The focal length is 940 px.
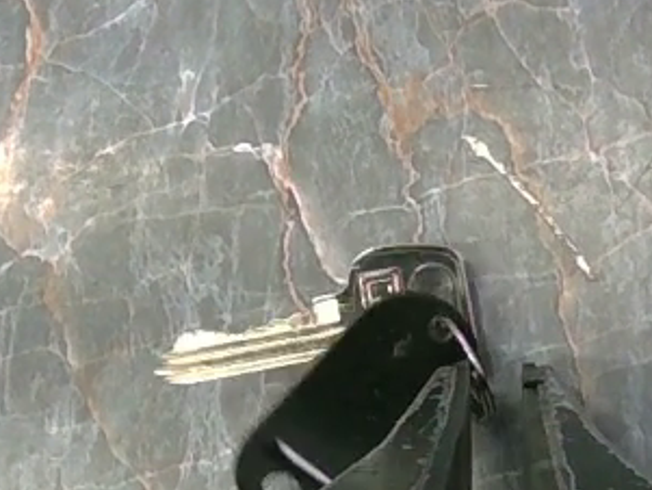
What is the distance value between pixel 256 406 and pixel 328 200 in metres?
0.039

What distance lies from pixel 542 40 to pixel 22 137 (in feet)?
0.363

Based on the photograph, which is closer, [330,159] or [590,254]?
[590,254]

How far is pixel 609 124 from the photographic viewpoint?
153 millimetres

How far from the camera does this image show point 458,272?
158 mm

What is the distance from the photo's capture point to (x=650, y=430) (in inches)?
5.51

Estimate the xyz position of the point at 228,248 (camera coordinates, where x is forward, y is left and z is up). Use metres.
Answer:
(0.181, 0.017, -0.001)

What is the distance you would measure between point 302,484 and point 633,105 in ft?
0.275

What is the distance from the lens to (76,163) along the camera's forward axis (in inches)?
7.92

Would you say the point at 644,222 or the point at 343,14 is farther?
the point at 343,14

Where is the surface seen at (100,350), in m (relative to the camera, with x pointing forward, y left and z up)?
(0.190, 0.042, -0.020)

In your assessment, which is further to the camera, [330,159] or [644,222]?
[330,159]

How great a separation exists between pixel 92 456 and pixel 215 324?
0.035 m

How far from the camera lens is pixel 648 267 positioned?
14.5 centimetres

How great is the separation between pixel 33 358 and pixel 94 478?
0.028 metres

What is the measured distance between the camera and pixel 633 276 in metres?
0.146

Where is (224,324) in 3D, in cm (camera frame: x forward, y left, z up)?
(17.9, 1.8, -1.5)

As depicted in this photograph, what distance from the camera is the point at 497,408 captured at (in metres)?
0.152

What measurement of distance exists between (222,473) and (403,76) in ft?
0.258

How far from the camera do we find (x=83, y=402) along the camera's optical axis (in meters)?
0.189

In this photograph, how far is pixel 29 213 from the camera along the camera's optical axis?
0.204 metres
